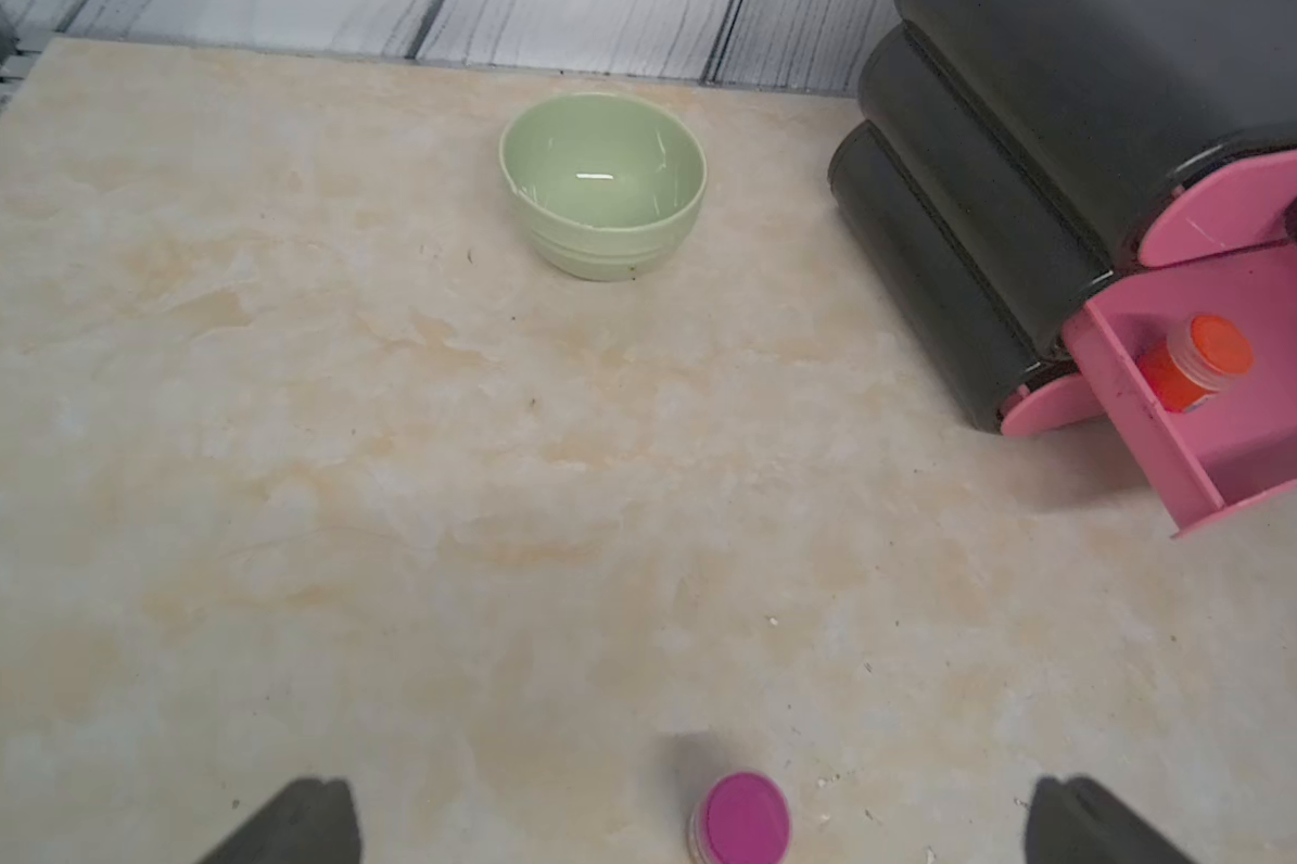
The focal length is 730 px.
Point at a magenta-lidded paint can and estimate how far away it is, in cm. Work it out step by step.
Pixel: (742, 814)
Edges: (689, 829), (790, 829)
Span in the image = 790 - 689 = 101 px
Physical span: about 3.5 cm
Depth = focal length * physical span / span in the image = 730 * 3.5 / 101 = 25.3 cm
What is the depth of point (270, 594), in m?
0.30
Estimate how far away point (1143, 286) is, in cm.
34.7
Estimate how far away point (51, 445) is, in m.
0.32
